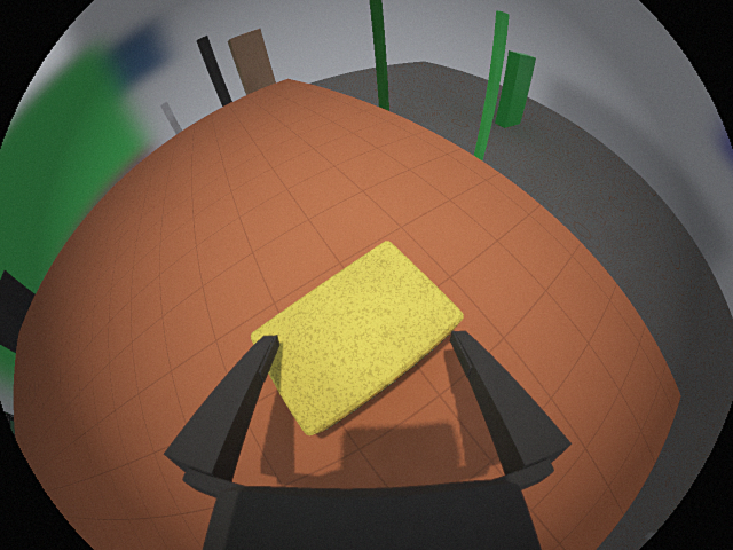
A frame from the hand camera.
In this picture, how far from the camera is the point at (567, 328)? Answer: It's about 13.8 centimeters away.
I want to know how far the sponge located at (355, 336) is from the point at (552, 260). Answer: ~18.0 centimeters
Please compute the straight-line distance between the point at (567, 328) and the point at (118, 225). Answer: 67.0 centimeters or so.
What depth would a depth sensor at the camera report for the sponge located at (355, 336)? Answer: Maybe 12.4 centimeters.
Relative to the camera, is the point at (392, 432) nearer than the point at (419, 110)? Answer: yes
Is the separation between the point at (552, 260) and the camera under 12 centimeters? Answer: no
